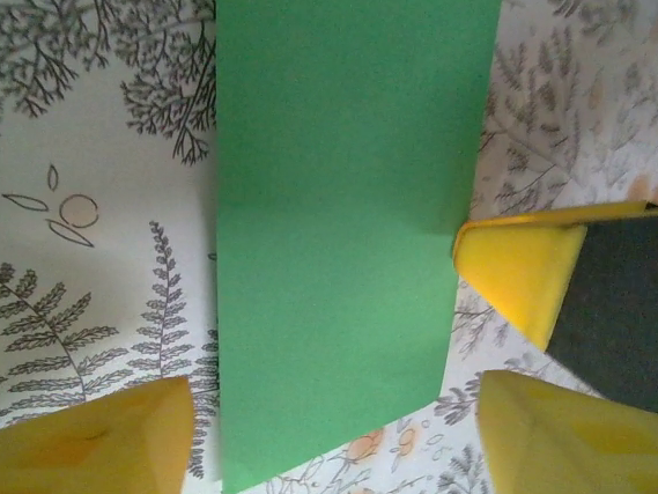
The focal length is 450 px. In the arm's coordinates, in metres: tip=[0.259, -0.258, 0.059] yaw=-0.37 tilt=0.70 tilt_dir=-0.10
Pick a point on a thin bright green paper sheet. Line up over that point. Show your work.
Thin bright green paper sheet: at (354, 57)
Spot straight below the gripper: (242, 327)
Gap right in the picture ≈ 0.039 m
Gap up in the picture ≈ 0.070 m
Picture right, in the arm's axes = (cos(yaw), sin(yaw)) = (cos(-0.37), sin(-0.37)) = (0.932, -0.362)
Picture up, in the arm's axes = (-sin(yaw), cos(yaw)) = (0.362, 0.932)
Move = gap right × picture right + gap up × picture up = 0.039 × (0.932, -0.362) + 0.070 × (0.362, 0.932) = (0.062, 0.051) m
Goal = tip + move = (0.259, -0.258) + (0.062, 0.051) = (0.321, -0.207) m
Length of the move = √(0.062² + 0.051²) = 0.080 m
Already lined up (within 0.02 m)? 0.080 ≥ 0.02, so no
